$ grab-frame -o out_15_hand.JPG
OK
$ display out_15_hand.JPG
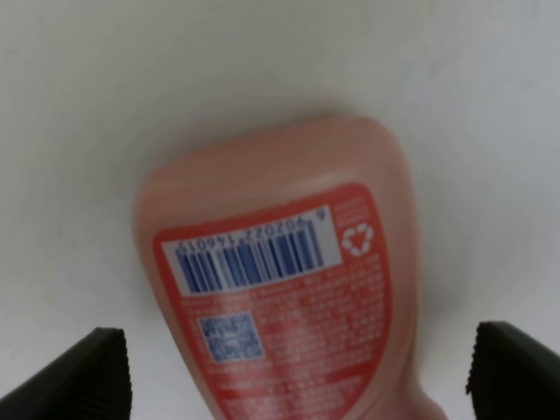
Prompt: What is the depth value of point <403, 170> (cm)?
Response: 12.3

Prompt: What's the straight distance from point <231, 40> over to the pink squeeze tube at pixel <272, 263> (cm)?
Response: 5.2

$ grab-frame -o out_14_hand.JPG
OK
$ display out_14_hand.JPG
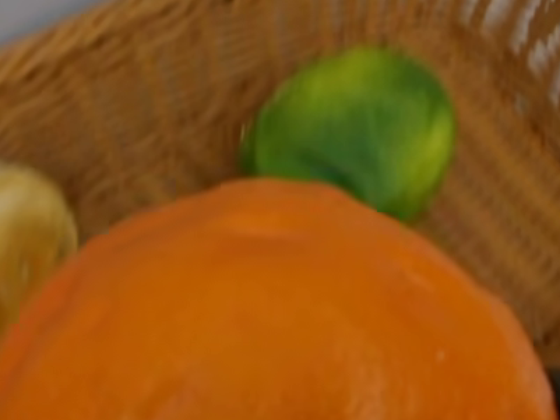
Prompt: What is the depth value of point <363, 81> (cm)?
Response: 25.1

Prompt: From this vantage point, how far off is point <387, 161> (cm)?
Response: 24.3

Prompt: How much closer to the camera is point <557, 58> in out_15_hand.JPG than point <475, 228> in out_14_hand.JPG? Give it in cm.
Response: 19.5

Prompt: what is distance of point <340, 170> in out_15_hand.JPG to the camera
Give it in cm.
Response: 10.4

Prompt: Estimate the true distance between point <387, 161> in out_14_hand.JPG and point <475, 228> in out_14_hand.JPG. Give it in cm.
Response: 8.5

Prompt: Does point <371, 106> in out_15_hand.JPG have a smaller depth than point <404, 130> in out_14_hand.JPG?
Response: Yes.

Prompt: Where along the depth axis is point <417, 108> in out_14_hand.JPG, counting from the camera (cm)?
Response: 24.9

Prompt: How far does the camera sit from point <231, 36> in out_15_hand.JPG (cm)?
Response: 12.0

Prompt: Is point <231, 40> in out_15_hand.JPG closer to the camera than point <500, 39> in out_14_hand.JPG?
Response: Yes.

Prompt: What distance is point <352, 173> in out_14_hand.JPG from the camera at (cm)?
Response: 24.2

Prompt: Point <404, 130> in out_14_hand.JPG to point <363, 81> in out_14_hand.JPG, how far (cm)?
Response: 1.9

